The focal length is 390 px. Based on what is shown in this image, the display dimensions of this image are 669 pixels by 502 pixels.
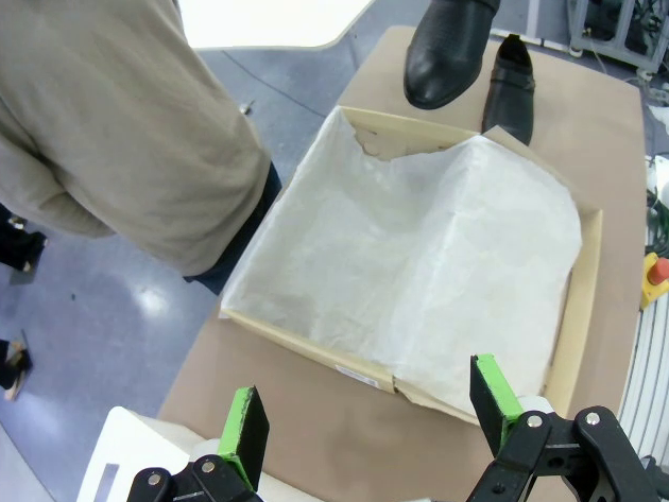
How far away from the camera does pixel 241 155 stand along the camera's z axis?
2.197 ft

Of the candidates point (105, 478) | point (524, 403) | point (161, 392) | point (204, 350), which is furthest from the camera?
point (161, 392)

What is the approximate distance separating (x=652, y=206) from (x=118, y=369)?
6.958 feet

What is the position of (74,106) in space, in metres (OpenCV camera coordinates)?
(-0.321, -0.180, 0.378)

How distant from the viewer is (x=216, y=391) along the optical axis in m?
0.509

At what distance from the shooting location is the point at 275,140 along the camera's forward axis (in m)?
1.936

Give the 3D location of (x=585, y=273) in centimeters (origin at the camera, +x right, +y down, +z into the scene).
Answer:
(34.0, 2.9, 44.5)

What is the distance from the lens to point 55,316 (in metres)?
1.865

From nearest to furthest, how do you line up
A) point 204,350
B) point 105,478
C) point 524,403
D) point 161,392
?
point 524,403 < point 105,478 < point 204,350 < point 161,392

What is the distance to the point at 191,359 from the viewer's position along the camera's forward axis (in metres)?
0.539

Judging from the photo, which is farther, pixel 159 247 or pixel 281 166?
pixel 281 166

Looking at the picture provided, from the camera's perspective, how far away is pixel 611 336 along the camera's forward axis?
425 millimetres

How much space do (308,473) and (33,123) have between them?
56.5 cm

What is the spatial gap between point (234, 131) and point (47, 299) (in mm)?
2152

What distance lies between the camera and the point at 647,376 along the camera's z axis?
0.485 meters

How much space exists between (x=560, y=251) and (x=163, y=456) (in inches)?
22.31

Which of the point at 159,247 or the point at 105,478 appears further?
the point at 159,247

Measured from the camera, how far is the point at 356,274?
0.544m

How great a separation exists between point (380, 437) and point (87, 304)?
201.2 cm

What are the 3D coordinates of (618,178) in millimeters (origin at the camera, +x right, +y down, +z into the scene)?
(482, -125, 522)

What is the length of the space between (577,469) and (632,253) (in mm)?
549

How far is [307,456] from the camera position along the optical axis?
0.446 m
